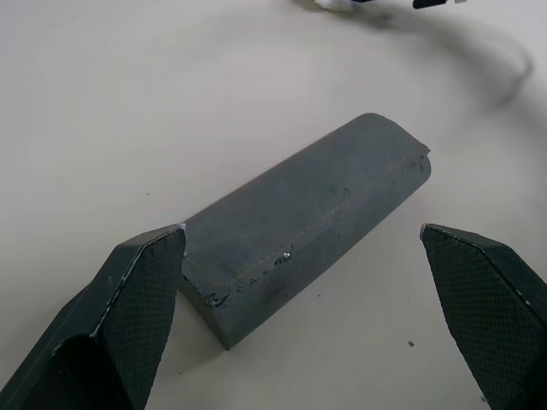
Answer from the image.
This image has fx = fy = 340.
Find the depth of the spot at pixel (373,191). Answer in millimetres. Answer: 155 mm
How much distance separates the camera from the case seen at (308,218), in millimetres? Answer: 140 mm
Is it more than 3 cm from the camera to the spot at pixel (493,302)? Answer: Yes
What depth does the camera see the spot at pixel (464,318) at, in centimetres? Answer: 7.8 cm
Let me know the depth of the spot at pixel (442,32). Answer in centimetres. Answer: 29.8 cm
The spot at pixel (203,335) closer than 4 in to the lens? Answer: No
